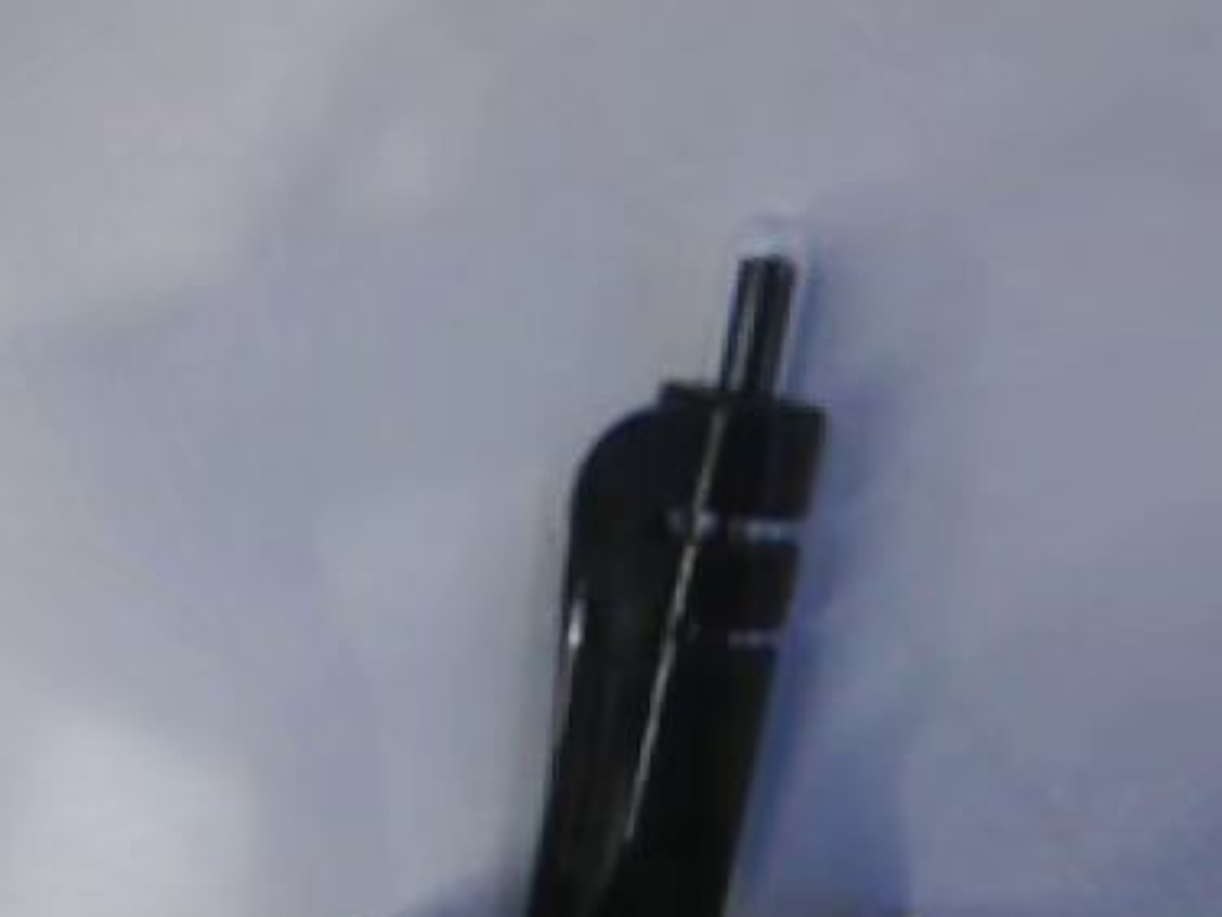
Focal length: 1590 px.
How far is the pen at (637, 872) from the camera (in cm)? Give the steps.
Physical size ≈ 1.4 cm
Edges: (537, 852), (725, 890)
Size in pixels = sqrt((725 - 537)^2 + (890 - 852)^2) = 192 px
Depth = focal length * physical size / size in pixels = 1590 * 1.4 / 192 = 11.6 cm
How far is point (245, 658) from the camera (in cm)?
12.2
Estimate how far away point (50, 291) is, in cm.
11.7
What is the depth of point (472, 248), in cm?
11.3
